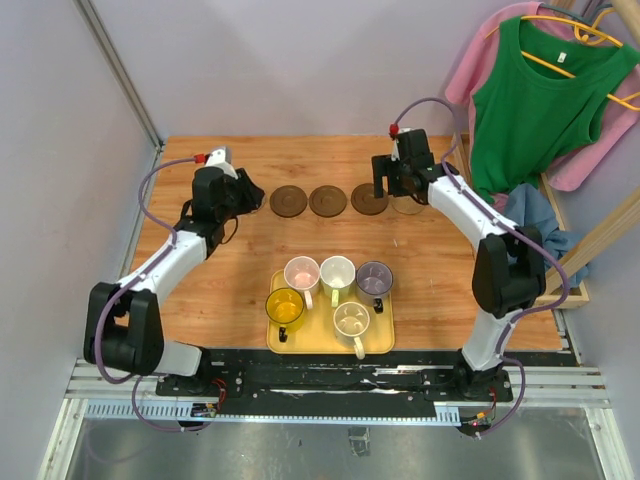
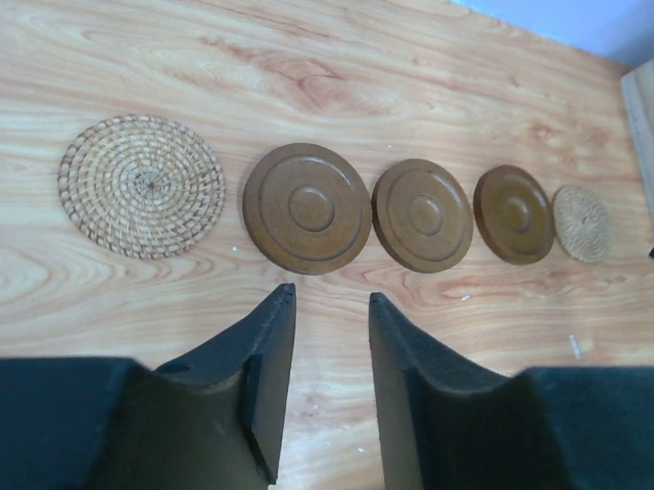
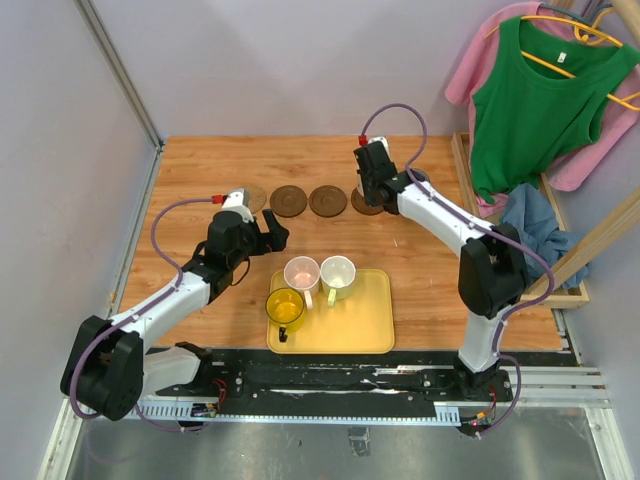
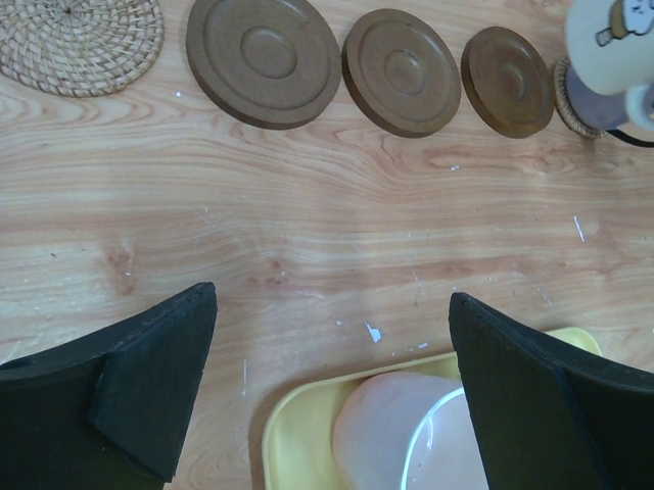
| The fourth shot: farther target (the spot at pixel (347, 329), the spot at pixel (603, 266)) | The spot at pixel (603, 266) |
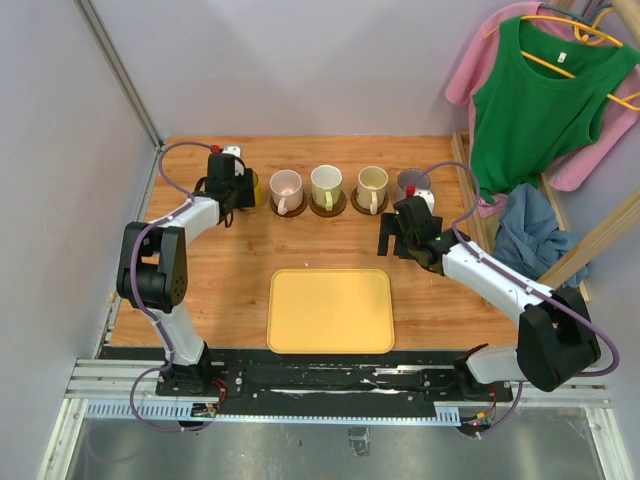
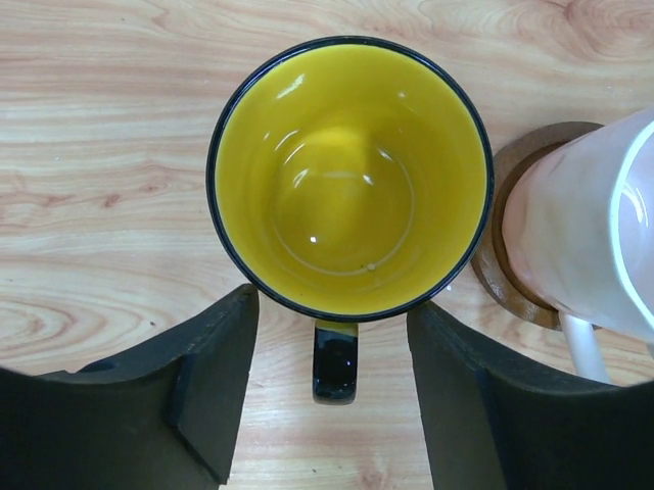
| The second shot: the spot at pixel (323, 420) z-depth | 30.1 cm |
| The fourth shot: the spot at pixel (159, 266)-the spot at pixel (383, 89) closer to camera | The spot at pixel (159, 266) |
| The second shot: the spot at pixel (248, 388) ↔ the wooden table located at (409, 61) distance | 42.4 cm |
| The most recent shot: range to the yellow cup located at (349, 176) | 18.5 cm |
